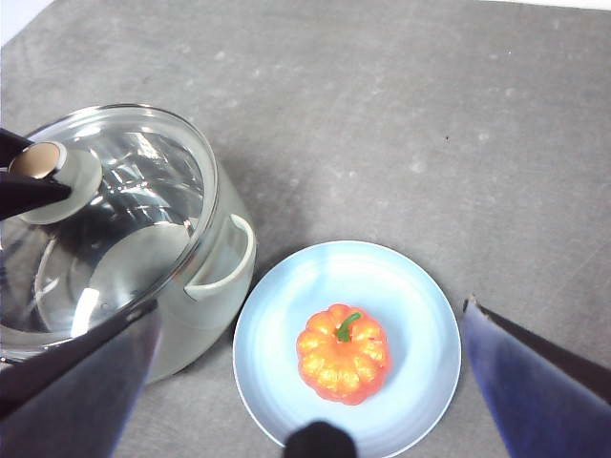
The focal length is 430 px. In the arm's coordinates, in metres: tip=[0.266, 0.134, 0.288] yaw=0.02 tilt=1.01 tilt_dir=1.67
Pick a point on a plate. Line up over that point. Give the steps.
Plate: pixel (411, 315)
Going straight down, the gripper lands at: (346, 456)
Error right in the picture ≈ 0.066 m
Error up in the picture ≈ 0.116 m
Picture right, in the arm's axes = (cos(yaw), sin(yaw)) = (cos(0.02), sin(0.02)) = (1.000, 0.020)
Picture up, in the arm's axes = (-sin(yaw), cos(yaw)) = (-0.020, 1.000)
Move = error right × picture right + error up × picture up = 0.066 × (1.000, 0.020) + 0.116 × (-0.020, 1.000) = (0.064, 0.117) m
Target = tip + move = (0.266, 0.134) + (0.064, 0.117) = (0.330, 0.251) m
Distance to move = √(0.064² + 0.117²) = 0.133 m
Lined up before the move (within 0.02 m)? 0.133 ≥ 0.02, so no
